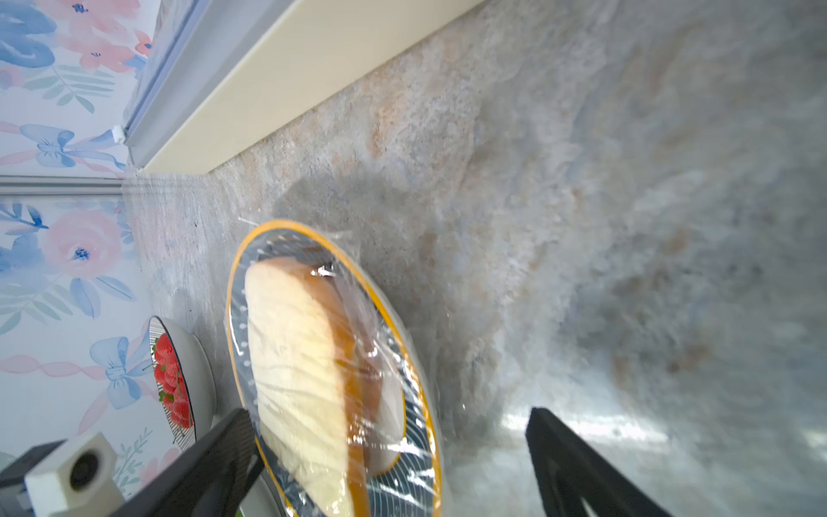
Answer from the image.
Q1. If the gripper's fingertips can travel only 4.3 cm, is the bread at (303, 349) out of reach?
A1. yes

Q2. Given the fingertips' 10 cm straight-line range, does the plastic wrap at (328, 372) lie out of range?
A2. no

